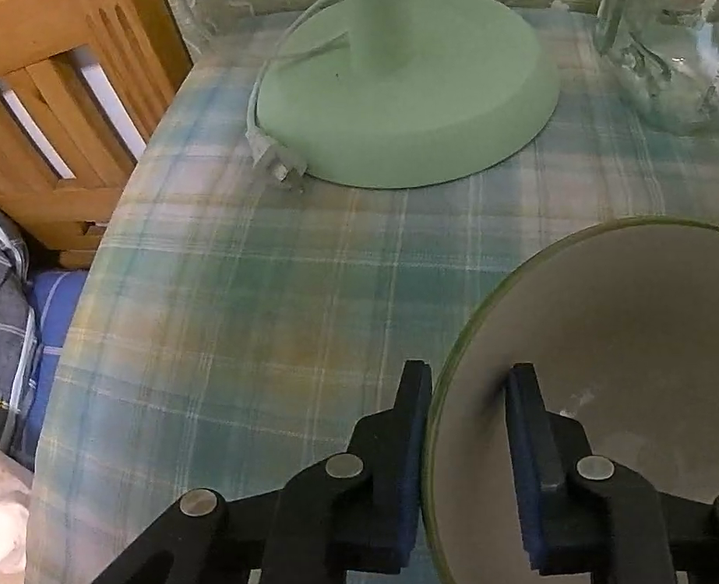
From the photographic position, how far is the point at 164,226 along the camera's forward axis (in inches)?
9.21

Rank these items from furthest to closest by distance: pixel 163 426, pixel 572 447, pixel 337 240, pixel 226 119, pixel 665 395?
1. pixel 226 119
2. pixel 337 240
3. pixel 163 426
4. pixel 665 395
5. pixel 572 447

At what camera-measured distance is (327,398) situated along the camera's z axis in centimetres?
17.9

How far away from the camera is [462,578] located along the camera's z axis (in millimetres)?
83

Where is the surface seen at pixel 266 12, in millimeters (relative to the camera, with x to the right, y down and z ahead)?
(-83, -212, 325)

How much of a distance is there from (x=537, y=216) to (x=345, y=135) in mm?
97

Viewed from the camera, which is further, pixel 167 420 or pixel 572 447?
pixel 167 420

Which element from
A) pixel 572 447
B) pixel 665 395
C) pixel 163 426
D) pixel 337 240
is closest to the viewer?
pixel 572 447

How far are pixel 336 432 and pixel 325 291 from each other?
59 mm

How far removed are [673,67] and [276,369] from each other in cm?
22.8

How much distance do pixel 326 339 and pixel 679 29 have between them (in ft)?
0.683

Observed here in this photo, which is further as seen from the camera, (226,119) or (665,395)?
(226,119)

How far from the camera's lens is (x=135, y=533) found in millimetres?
165

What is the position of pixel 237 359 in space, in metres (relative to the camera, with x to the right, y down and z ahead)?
(-0.051, 0.028, 0.193)

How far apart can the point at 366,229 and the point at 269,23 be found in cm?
21.4

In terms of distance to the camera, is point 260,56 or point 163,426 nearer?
point 163,426

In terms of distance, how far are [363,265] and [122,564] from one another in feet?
0.516

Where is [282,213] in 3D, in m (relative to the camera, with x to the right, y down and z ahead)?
(-0.037, -0.036, 0.223)

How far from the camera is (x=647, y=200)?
19.1cm

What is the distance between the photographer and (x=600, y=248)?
11.1cm

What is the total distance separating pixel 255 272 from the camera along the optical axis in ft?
0.691

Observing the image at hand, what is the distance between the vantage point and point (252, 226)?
22.3 cm

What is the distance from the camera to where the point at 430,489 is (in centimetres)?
9.1
